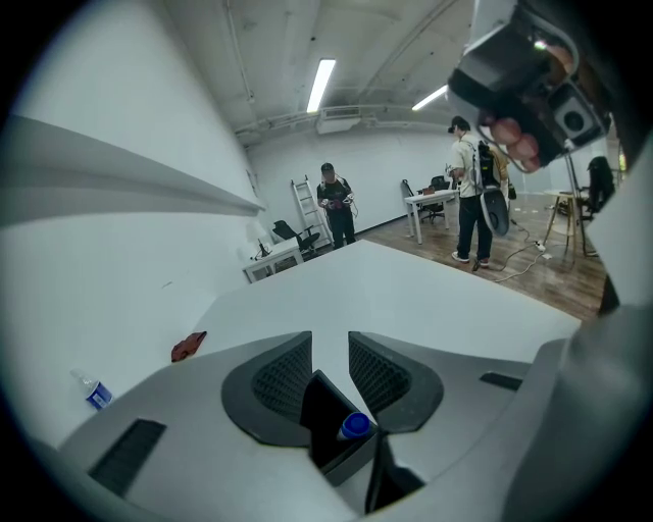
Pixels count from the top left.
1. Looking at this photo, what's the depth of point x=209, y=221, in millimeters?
Depth: 1009 millimeters.
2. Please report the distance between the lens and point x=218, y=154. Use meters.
Somewhere near 1.167 meters.
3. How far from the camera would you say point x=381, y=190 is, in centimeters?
Depth: 442.3 centimeters.
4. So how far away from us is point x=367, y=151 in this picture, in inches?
It's 158.8 inches away.
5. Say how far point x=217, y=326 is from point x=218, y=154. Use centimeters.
About 160.8 centimeters, straight-line.
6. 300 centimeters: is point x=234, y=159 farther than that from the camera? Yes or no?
no
